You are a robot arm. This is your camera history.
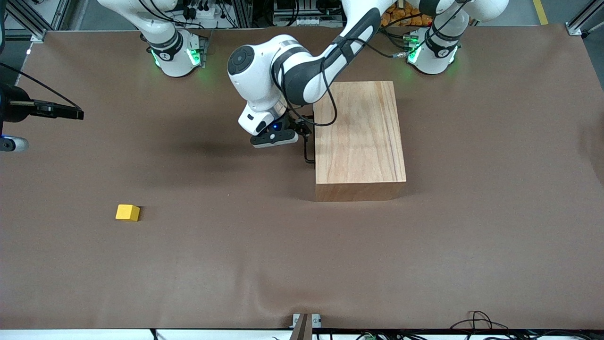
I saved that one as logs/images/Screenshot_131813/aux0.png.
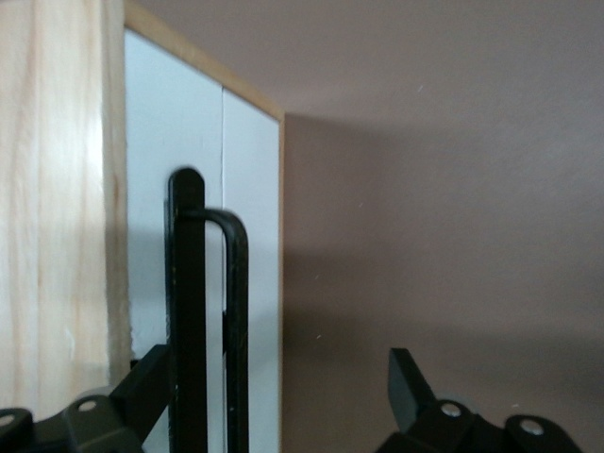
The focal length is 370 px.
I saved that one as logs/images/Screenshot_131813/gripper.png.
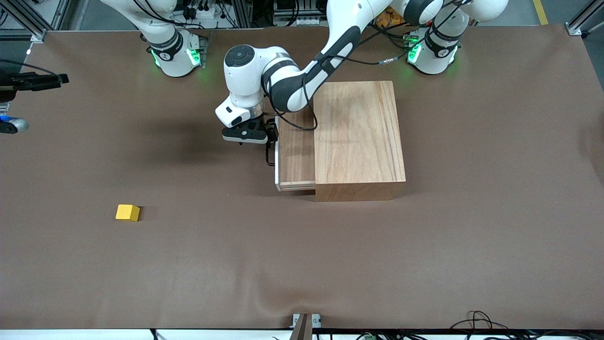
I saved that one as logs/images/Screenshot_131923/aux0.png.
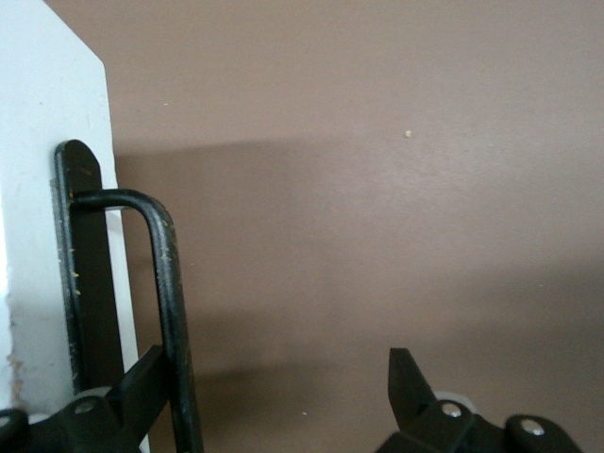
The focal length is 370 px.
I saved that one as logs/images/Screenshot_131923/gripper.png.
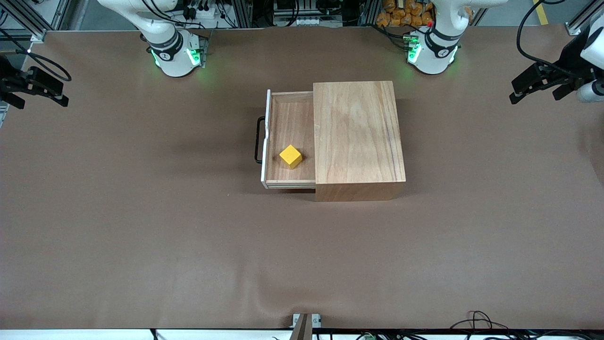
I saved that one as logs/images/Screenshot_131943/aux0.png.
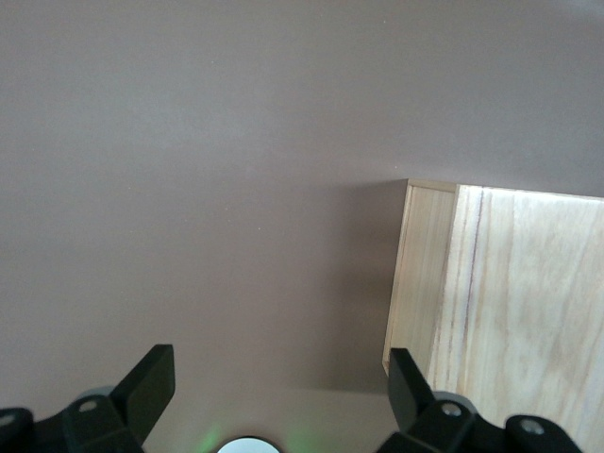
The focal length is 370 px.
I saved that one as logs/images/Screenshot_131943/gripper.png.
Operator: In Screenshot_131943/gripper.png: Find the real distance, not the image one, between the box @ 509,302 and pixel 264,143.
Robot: Approx. 43.3 centimeters
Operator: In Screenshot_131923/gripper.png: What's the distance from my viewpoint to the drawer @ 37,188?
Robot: Approx. 14.0 centimeters
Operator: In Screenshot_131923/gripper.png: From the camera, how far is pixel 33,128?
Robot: Approx. 14.3 centimeters
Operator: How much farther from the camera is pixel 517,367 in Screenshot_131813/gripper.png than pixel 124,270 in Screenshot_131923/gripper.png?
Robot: 10.8 centimeters
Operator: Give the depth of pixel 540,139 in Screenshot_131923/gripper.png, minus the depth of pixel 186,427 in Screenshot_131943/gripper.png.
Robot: -40.5 centimeters
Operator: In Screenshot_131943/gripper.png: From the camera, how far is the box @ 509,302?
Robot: Approx. 44.7 centimeters
